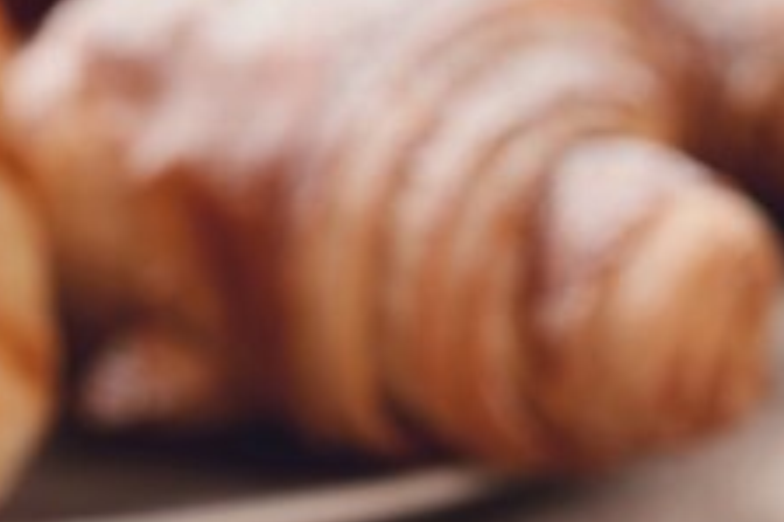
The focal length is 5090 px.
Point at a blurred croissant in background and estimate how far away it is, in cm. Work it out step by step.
Position in the image: (390, 201)
Edges: (12, 82), (768, 320)
Span in the image = √((768 − 12)² + (320 − 82)²) = 793 px
Real span ≈ 11.9 cm
Depth = focal length × real span / span in the image = 5090 × 11.9 / 793 = 76.4 cm
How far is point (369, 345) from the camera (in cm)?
76.1
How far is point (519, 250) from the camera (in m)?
0.76
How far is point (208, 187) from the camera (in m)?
0.76
